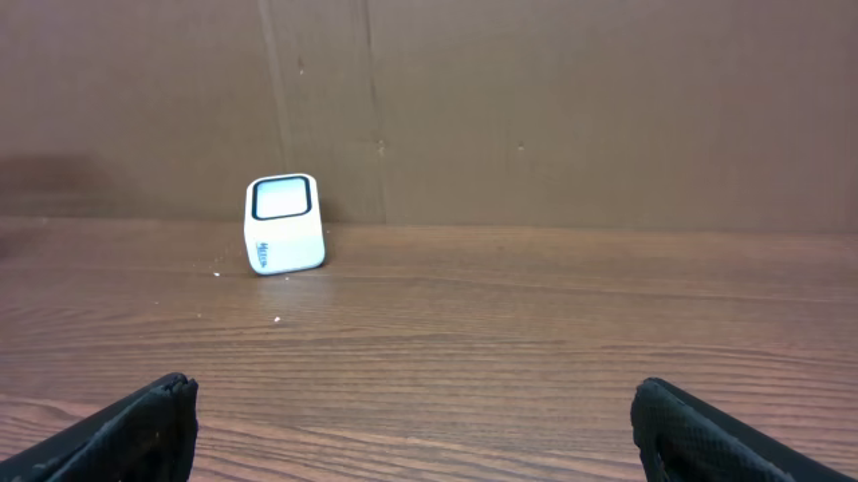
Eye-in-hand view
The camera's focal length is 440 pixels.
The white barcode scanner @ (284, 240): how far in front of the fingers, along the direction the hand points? 0.391 m.
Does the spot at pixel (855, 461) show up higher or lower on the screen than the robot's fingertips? Lower.
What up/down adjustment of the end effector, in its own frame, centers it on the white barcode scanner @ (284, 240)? Down: 0.142 m.
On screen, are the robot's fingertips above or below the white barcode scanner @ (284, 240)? Below.
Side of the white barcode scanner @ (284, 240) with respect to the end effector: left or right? Left.
